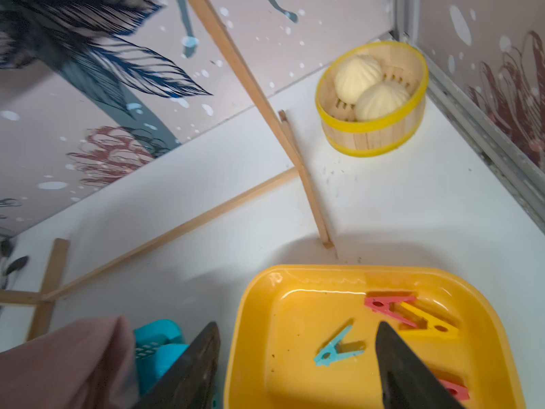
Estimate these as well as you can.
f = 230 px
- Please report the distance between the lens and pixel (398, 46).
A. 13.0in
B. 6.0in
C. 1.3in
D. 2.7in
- A
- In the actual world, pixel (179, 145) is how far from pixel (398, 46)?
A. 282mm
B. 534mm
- B
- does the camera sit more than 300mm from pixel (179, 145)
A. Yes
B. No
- A
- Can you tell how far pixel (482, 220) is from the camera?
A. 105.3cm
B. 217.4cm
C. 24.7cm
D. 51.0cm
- C
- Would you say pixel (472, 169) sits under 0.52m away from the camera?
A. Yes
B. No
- A
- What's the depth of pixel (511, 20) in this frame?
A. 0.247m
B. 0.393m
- A
